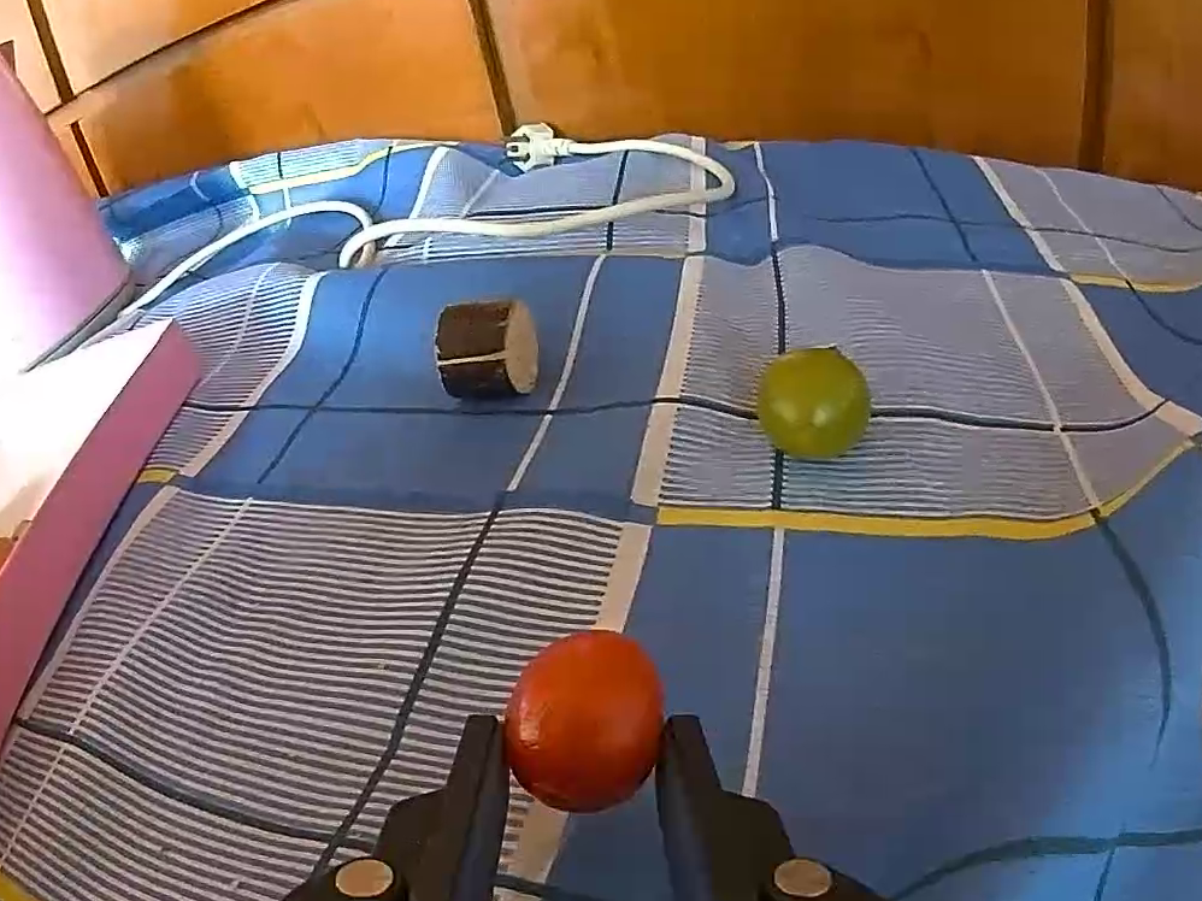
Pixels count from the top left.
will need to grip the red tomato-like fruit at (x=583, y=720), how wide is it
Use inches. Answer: ~1.0in
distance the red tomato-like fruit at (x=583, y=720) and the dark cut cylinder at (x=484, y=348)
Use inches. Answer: ~6.3in
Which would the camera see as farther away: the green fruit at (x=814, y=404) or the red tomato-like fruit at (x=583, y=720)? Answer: the green fruit
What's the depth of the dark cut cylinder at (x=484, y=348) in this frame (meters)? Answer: ~0.237m
